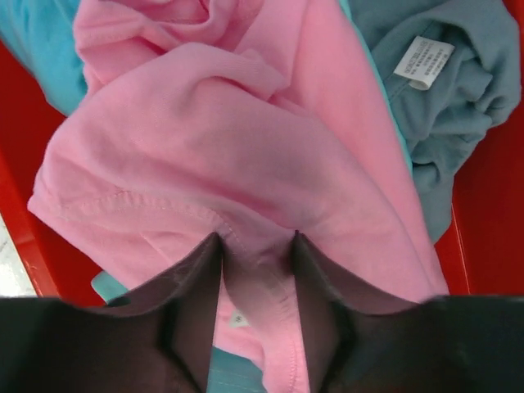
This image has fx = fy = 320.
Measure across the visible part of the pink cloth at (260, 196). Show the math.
Real size ≈ 18.5 cm
Edge pixels: (32, 196), (417, 196)
Apparent size = 417 − 32 = 385 px
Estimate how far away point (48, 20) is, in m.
0.160
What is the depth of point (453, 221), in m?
0.241
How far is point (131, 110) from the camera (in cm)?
11.3
